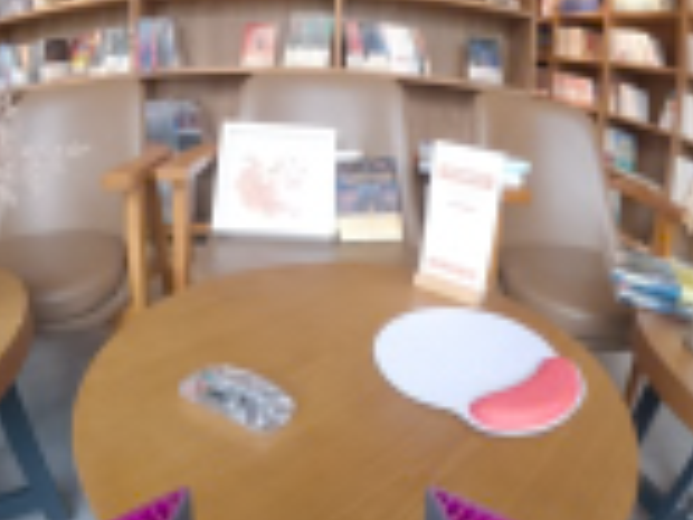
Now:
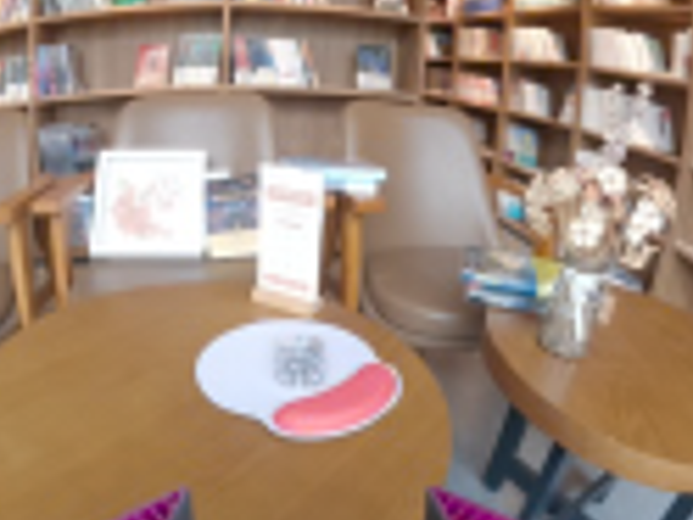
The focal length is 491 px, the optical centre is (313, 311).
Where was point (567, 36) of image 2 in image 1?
[665, 41]
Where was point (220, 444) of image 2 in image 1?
[419, 438]
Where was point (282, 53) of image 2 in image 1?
[394, 39]
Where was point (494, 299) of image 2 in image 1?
[641, 300]
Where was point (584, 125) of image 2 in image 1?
[683, 132]
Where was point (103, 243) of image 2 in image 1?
[226, 218]
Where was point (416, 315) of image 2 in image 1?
[555, 313]
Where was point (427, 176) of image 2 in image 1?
[554, 172]
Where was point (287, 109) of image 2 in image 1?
[397, 97]
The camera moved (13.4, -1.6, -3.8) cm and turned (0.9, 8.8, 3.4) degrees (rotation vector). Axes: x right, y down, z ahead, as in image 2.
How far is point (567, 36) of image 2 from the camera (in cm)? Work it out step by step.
Same point in image 1: (665, 41)
Lens distortion: too large to triangulate
Depth ≈ 244.8 cm
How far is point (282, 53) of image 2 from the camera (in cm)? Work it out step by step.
Same point in image 1: (394, 39)
Lens distortion: too large to triangulate
Depth ≈ 193.5 cm
